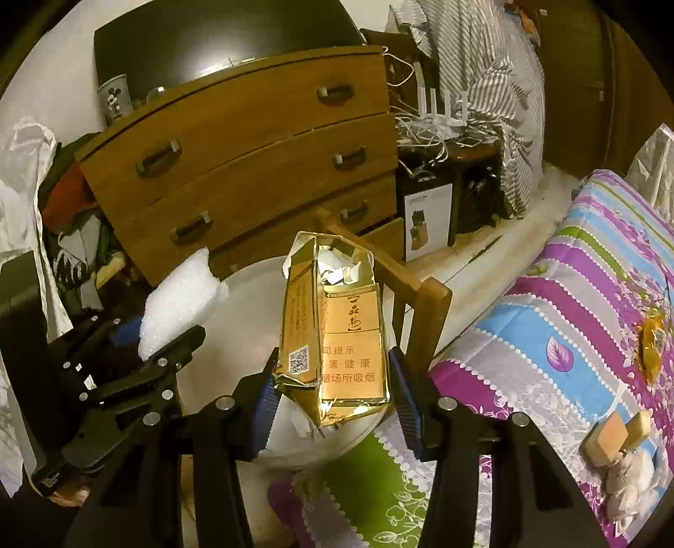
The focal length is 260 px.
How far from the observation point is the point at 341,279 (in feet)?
0.47

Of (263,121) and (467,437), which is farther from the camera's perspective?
(263,121)

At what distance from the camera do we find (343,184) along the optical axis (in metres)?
0.68

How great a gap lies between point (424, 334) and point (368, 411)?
0.703ft

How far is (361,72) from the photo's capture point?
0.49 metres

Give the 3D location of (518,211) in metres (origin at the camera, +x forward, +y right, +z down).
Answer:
(1.085, 0.961, -0.403)

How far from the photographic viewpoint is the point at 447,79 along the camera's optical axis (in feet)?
2.69

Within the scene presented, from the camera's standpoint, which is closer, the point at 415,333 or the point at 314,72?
the point at 415,333

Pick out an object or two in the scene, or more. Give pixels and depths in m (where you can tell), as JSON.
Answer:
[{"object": "crumpled gold carton", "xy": [337, 333], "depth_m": 0.123}, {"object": "striped bed", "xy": [590, 316]}, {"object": "yellow wrapper", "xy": [651, 344]}]

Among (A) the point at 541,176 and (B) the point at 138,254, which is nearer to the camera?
(B) the point at 138,254

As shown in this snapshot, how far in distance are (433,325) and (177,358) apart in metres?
0.25

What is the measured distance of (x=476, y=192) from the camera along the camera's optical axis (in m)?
0.92

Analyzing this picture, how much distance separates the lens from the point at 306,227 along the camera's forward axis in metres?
0.72

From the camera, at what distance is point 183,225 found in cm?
50.8

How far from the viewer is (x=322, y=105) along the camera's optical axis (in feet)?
1.69

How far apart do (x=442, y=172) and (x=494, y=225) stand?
0.51m

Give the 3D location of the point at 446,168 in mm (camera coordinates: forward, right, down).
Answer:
(813, 401, -435)

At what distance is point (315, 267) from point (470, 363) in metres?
0.20
